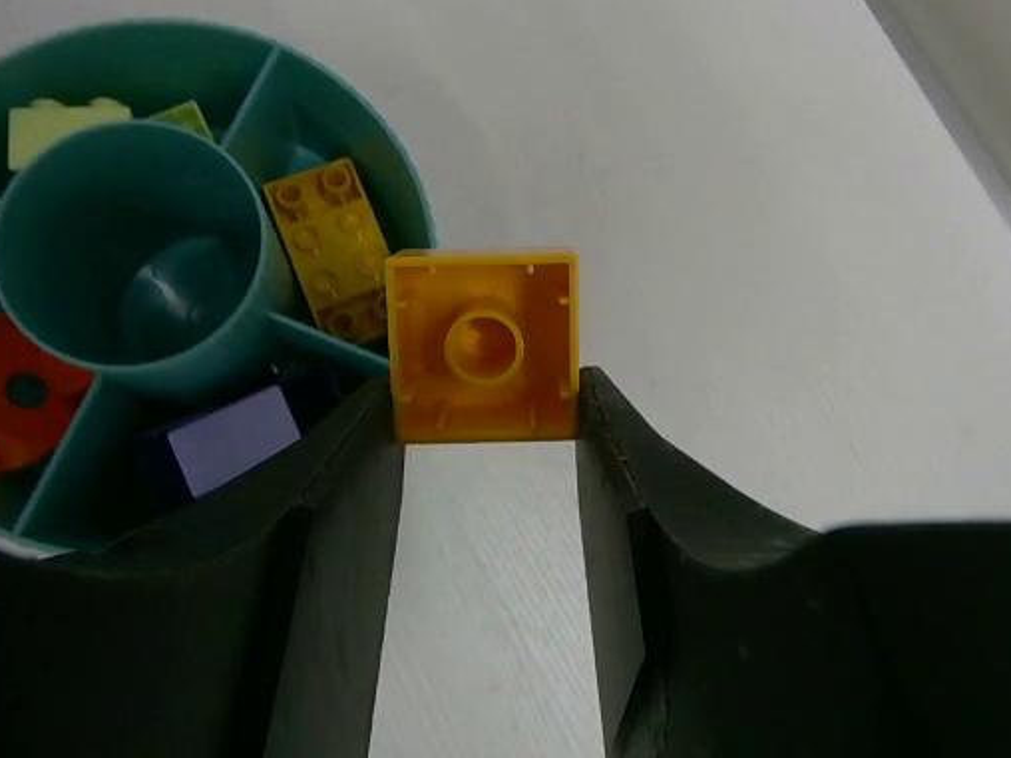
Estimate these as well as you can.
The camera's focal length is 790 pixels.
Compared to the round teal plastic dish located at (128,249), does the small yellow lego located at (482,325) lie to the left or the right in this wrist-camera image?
right
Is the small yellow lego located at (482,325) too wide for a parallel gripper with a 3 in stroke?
no
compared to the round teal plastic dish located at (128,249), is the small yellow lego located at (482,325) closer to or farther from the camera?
closer
